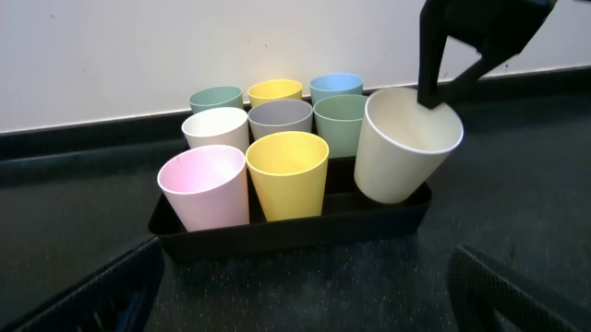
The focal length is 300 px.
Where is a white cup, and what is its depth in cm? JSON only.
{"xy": [228, 121], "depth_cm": 34.5}
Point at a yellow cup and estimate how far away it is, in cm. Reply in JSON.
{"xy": [288, 155], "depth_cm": 29.1}
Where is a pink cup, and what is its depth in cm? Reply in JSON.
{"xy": [201, 176], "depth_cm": 28.2}
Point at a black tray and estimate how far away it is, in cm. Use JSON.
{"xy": [357, 219], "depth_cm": 25.8}
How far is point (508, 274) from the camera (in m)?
0.073
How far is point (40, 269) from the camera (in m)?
0.286
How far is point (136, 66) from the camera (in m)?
0.437
